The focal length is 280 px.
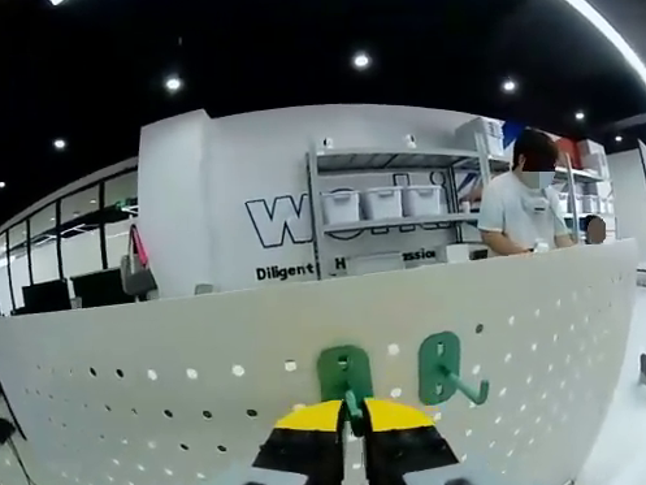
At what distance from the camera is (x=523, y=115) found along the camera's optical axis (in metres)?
2.79

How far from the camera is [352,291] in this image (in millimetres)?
123

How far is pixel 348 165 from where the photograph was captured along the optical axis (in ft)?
7.58

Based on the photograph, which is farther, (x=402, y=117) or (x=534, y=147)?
(x=402, y=117)

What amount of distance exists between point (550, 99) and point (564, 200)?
4.827 feet

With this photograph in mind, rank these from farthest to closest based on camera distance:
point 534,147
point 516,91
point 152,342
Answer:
point 516,91, point 534,147, point 152,342

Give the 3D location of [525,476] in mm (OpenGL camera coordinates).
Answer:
(198, -228, -137)

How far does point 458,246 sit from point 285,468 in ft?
8.06

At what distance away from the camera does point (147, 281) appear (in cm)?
204.3

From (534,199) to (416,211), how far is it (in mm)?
1024

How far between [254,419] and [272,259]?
2.45 m

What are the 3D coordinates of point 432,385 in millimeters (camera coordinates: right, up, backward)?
(58, -77, -126)

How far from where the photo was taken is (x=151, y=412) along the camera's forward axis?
0.11 metres

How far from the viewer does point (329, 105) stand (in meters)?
2.61

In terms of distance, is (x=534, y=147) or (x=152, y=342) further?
(x=534, y=147)

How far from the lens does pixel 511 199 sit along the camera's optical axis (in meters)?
1.09

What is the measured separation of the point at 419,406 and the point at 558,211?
148.4 centimetres

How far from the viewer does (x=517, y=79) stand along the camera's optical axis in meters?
2.21

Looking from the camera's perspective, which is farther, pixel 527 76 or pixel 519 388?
pixel 527 76

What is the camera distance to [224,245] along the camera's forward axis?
97.33 inches

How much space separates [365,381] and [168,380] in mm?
104

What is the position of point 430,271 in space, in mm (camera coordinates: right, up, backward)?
(52, -13, -126)

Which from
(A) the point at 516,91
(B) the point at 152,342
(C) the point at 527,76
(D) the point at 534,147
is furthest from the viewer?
(A) the point at 516,91
